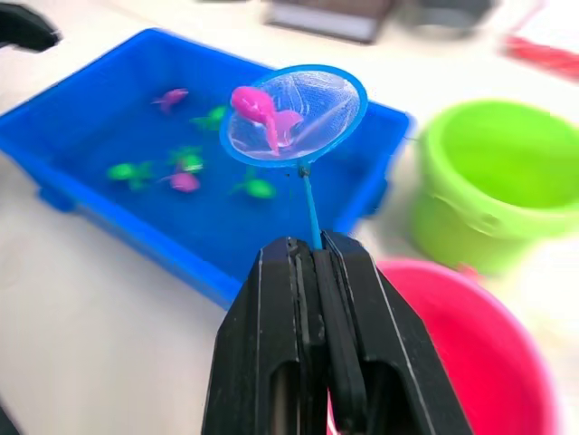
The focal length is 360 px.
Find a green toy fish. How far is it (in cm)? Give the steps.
Location: (136, 174)
Edges: (109, 178), (151, 175)
Apparent size = sqrt((151 - 109)^2 + (178 - 175)^2) = 42 px
Physical size: about 3.9 cm
Distance = focal length * physical size / apparent size = 360 * 3.9 / 42 = 33.4 cm
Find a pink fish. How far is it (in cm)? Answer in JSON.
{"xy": [251, 103], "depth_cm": 19.2}
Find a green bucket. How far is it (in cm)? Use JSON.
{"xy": [463, 224], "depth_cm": 22.4}
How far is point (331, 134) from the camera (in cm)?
17.6
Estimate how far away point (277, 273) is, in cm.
6.9
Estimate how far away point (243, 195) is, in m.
0.306
